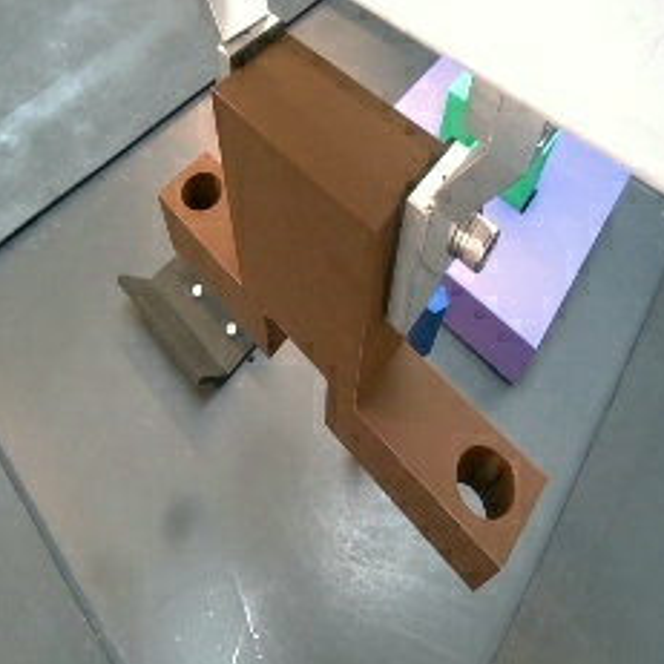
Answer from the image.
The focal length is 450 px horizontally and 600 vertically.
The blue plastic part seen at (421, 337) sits 14.3 in from the camera.
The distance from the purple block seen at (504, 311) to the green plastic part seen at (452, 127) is 6.0 in.
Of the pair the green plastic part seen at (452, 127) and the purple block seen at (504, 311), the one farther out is the green plastic part.
